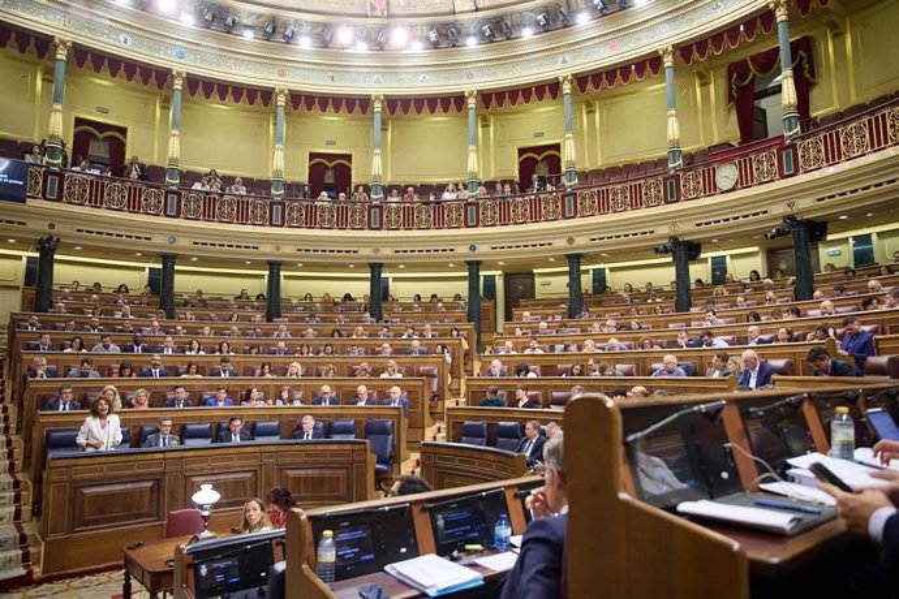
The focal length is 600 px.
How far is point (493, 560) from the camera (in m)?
2.495
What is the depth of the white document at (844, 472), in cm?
166.0
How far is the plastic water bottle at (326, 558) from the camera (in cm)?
228.1
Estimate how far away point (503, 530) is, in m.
2.742
